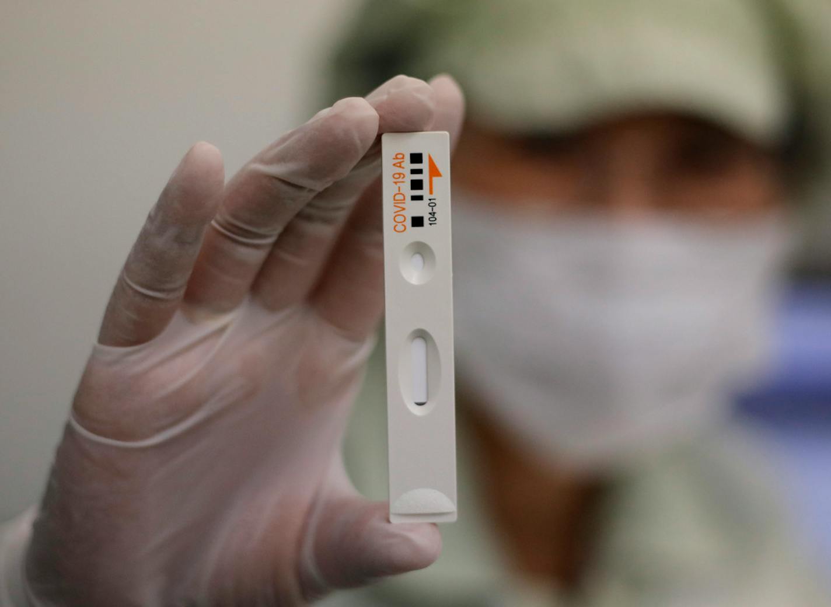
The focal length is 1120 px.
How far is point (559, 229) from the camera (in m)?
0.470
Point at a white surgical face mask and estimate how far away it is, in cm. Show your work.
Location: (607, 324)
Endpoints: (456, 334), (770, 317)
Span in the image = sqrt((770 - 456)^2 + (334 - 317)^2) = 314 px
True span: about 13.5 cm
Depth = focal length * true span / span in the image = 1120 * 13.5 / 314 = 48.2 cm
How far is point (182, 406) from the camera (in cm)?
32.6
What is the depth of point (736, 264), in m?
0.488
